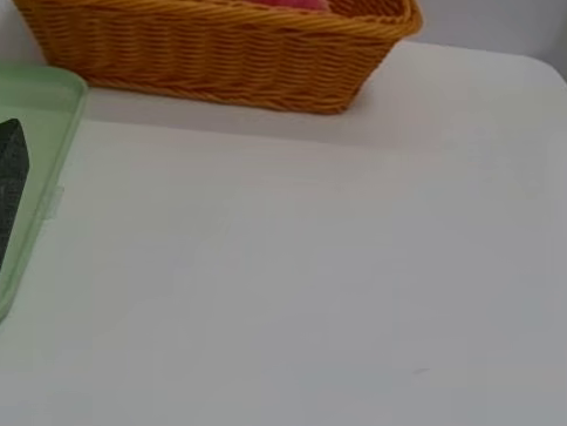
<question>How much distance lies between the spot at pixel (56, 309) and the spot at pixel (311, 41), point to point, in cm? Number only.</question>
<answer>24.5</answer>
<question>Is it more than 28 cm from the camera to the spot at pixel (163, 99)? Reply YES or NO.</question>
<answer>YES.</answer>
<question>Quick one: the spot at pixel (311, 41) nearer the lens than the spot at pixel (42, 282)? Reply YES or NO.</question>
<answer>NO.</answer>
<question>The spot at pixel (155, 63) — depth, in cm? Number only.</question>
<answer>52.4</answer>
